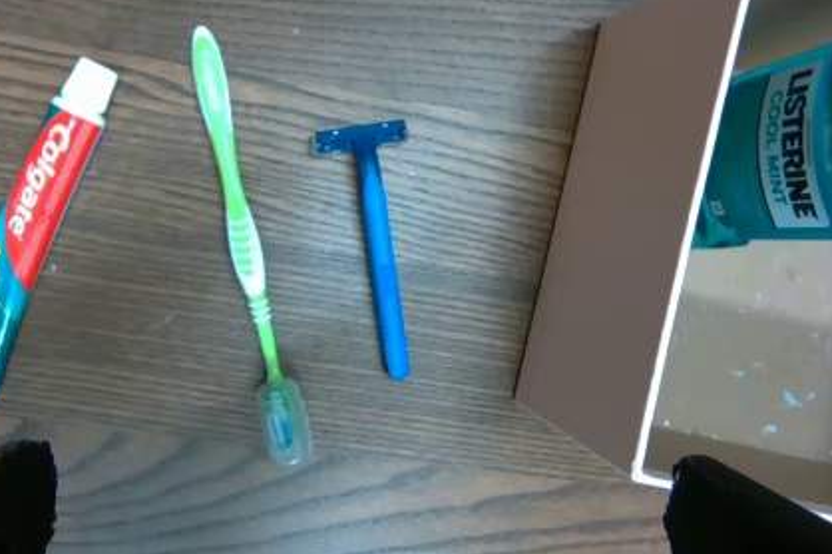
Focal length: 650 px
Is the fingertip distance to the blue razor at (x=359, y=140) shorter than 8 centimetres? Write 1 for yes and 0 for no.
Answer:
0
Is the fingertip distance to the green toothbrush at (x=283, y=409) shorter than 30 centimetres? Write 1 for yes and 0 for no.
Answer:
1
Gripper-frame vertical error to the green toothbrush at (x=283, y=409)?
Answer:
10.4 centimetres down
